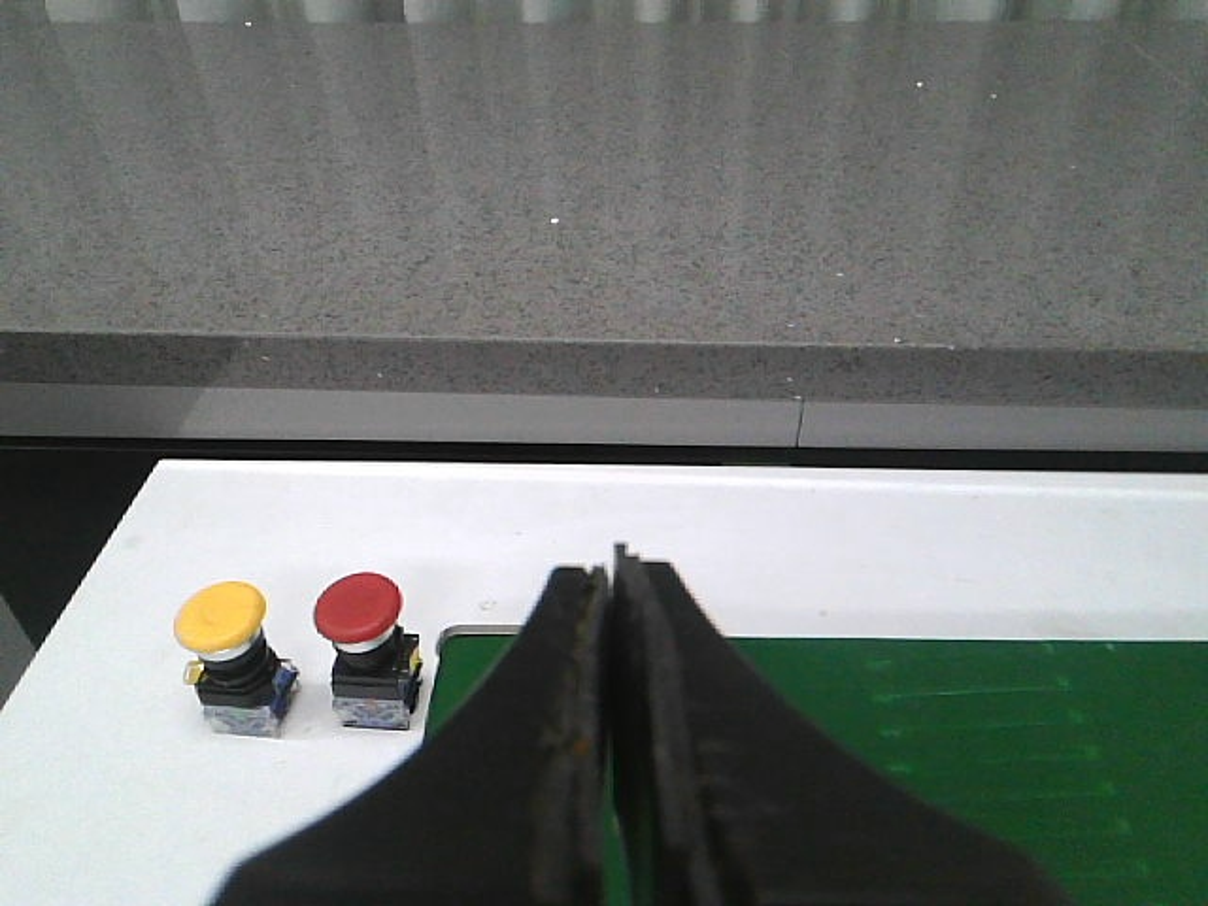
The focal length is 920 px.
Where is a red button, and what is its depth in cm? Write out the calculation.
Pixel: (361, 608)
Endpoints: (330, 638), (390, 578)
Size in pixels = √((390 − 330)² + (638 − 578)²) = 85 px
Actual size ≈ 3.7 cm
Depth = focal length × actual size / size in pixels = 920 × 3.7 / 85 = 40.0 cm
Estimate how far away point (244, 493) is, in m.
0.582
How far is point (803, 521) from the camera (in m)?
0.554
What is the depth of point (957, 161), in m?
0.720
